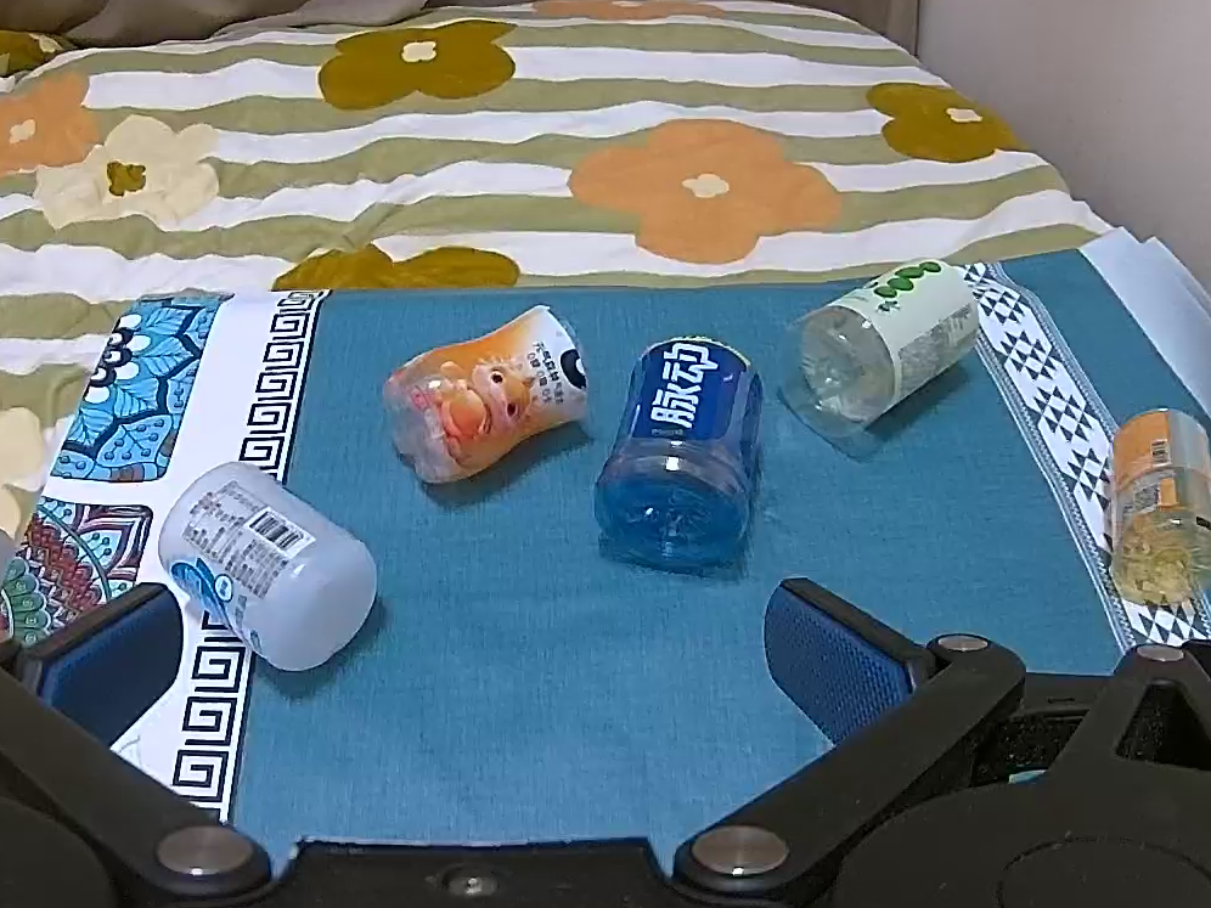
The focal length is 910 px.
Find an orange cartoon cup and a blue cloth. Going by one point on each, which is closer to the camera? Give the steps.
Orange cartoon cup: pixel (461, 402), depth ~ 39.4 cm
Blue cloth: pixel (522, 688), depth ~ 34.8 cm
Comparison: 34.8 < 39.4
Closer: blue cloth
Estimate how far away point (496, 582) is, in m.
0.387
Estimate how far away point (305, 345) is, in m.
0.509
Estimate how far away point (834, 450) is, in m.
0.430
